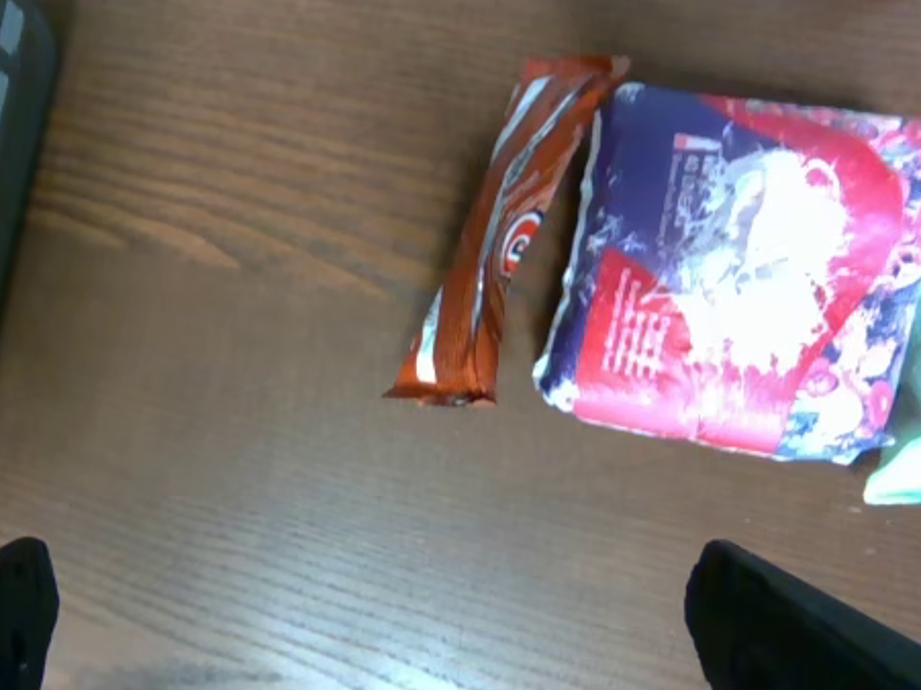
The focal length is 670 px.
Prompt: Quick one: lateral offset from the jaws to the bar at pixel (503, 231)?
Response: 5.8 cm to the right

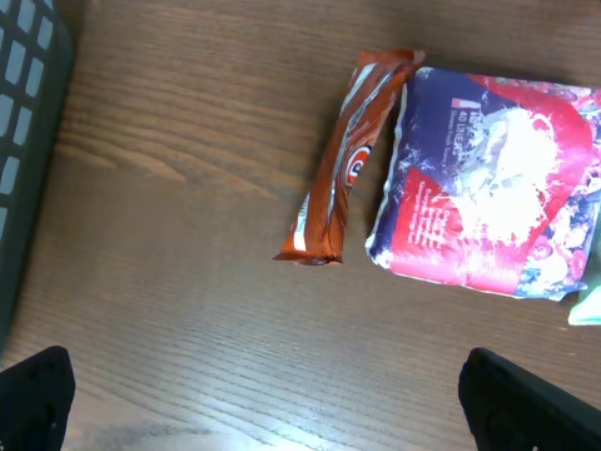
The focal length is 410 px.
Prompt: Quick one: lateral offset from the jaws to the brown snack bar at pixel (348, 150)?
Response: 5.8 cm to the right

